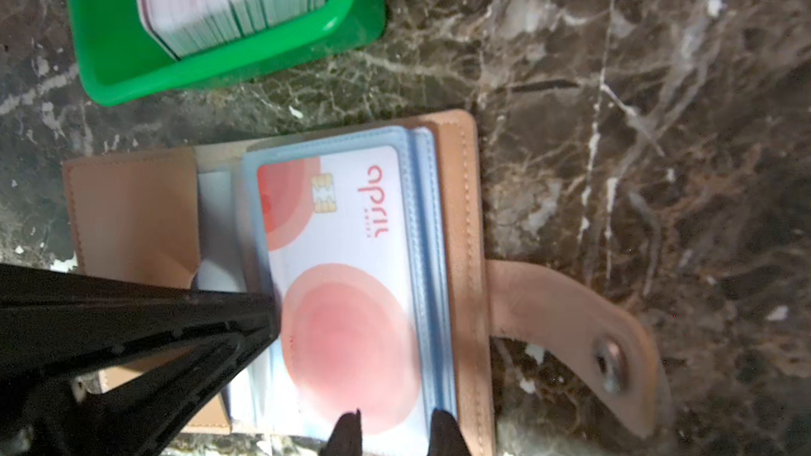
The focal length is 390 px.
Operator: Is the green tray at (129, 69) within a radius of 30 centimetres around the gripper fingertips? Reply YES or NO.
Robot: YES
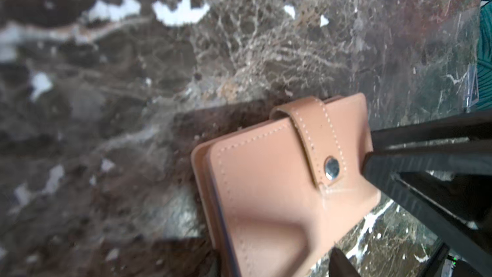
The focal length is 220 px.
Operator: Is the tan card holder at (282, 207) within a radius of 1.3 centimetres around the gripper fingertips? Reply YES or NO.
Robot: NO
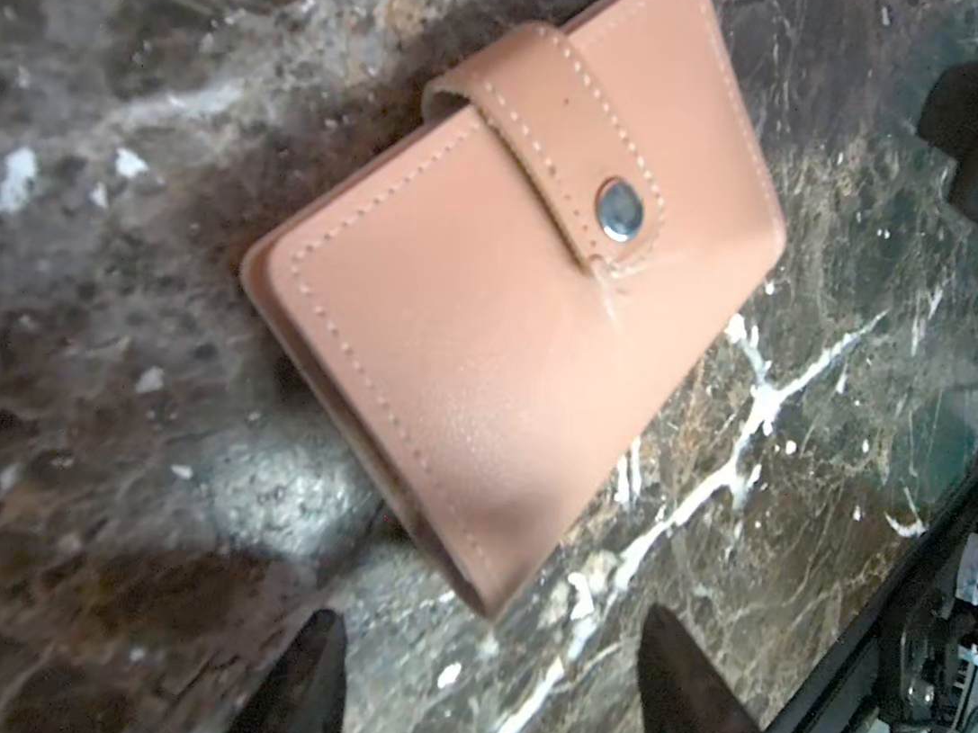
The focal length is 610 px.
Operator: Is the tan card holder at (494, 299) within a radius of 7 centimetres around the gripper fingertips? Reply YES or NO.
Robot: YES
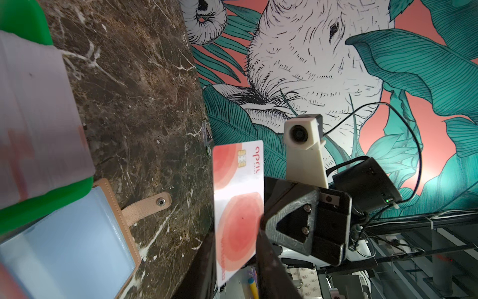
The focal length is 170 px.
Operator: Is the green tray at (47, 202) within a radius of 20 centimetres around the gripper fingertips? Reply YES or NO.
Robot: YES
